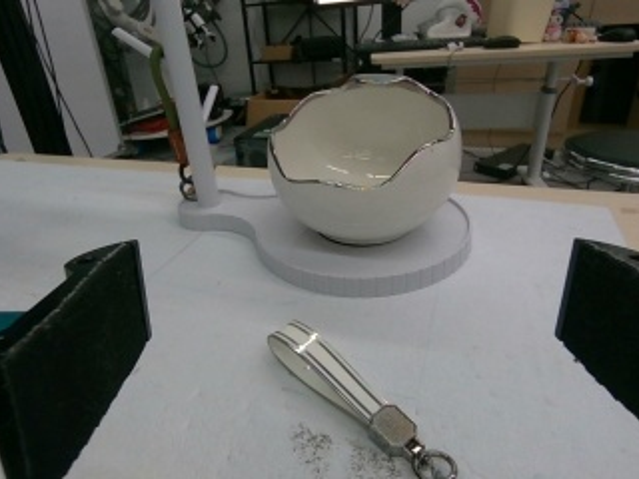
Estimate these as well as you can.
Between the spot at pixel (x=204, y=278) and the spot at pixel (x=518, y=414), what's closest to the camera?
The spot at pixel (x=518, y=414).
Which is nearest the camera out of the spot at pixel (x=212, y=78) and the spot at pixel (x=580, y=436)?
The spot at pixel (x=580, y=436).
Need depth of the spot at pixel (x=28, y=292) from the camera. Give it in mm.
309 millimetres.
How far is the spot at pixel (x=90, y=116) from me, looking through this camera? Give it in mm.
2310 millimetres.
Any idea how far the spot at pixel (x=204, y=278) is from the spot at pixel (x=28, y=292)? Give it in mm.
130 millimetres.
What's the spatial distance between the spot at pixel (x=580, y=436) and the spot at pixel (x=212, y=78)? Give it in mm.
3552 millimetres.
